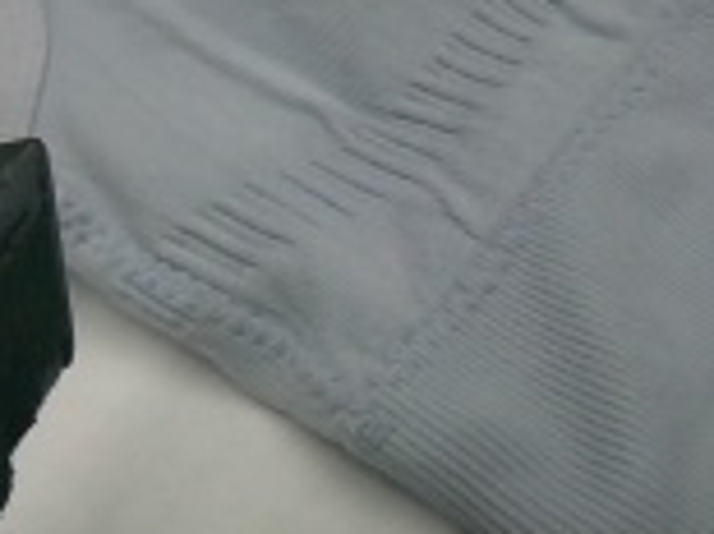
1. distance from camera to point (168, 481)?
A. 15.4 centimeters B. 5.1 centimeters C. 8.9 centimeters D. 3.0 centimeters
A
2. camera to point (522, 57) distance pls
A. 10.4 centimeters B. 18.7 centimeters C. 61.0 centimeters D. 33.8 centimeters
B
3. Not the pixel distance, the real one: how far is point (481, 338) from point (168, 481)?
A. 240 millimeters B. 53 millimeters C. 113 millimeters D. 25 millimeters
B
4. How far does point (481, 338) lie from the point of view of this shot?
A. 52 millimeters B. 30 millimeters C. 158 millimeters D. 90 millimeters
C
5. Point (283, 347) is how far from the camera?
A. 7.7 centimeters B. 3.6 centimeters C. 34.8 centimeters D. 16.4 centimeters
D
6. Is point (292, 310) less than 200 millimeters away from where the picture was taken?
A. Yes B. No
A
